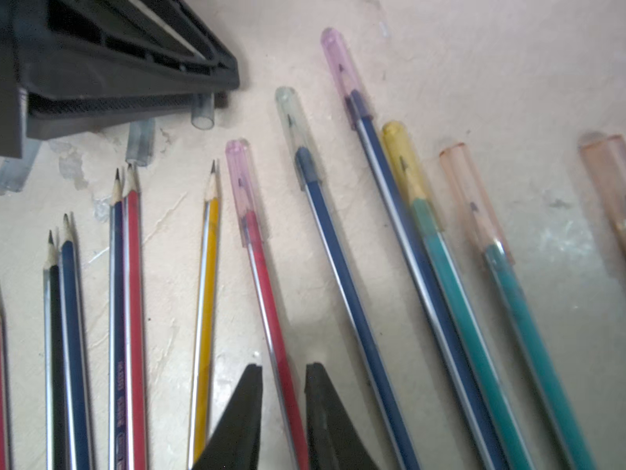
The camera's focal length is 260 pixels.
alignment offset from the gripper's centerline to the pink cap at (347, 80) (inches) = 1.1 to the right / 3.6 up
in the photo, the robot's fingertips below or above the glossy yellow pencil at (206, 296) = below
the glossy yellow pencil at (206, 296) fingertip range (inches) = 1.9
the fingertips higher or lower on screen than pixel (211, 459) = higher
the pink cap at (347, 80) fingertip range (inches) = 4.8
